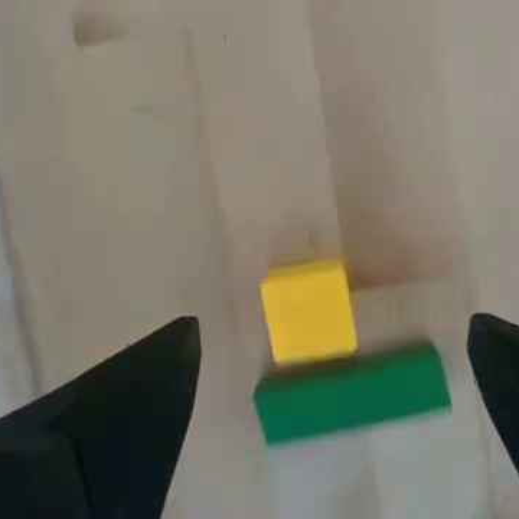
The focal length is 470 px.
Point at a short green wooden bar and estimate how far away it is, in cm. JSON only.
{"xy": [352, 392], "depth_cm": 16.7}
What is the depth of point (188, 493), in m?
0.20
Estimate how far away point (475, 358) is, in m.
0.10
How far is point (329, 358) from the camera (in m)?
0.18
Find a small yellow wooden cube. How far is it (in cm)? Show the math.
Location: (307, 309)
Edge pixels: (266, 318), (351, 304)
Size in the image = sqrt((351 - 266)^2 + (318 - 304)^2) = 86 px
True size ≈ 2.9 cm
Depth = focal length * true size / size in the image = 470 * 2.9 / 86 = 15.8 cm
